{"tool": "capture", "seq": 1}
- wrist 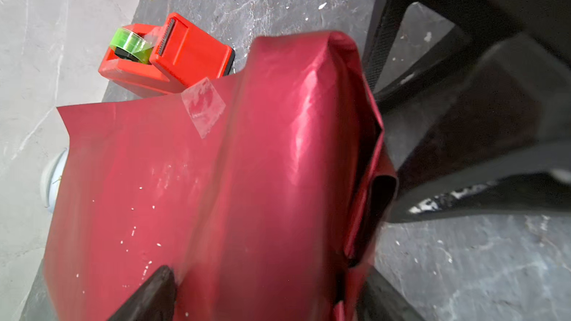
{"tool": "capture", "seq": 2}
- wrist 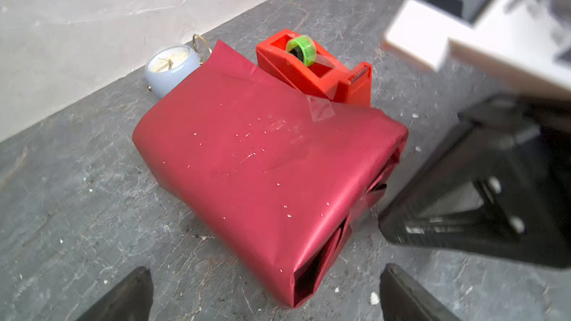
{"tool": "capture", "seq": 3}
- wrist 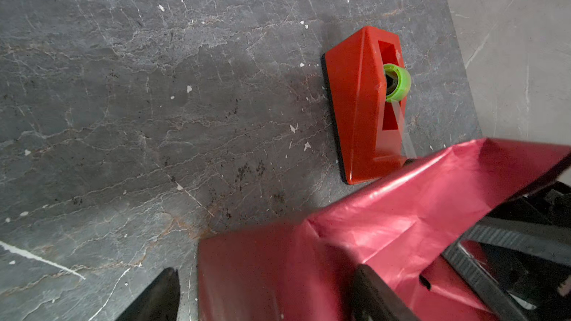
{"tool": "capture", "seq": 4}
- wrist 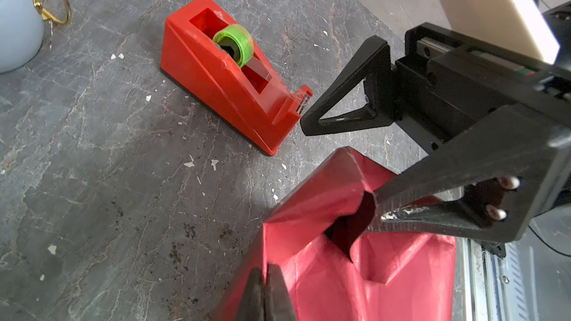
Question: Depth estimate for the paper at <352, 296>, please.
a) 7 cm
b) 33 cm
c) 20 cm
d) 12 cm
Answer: d

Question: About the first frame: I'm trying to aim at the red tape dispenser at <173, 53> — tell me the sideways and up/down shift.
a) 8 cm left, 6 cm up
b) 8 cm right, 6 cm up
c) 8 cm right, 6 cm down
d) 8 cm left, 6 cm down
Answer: a

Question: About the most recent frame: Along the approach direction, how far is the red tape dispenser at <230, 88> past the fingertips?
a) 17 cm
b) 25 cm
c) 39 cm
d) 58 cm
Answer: a

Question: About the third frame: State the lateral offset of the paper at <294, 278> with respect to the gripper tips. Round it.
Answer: 1 cm right

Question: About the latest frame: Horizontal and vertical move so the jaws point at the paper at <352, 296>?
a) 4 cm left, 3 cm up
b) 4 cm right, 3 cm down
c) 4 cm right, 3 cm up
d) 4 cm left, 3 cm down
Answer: b

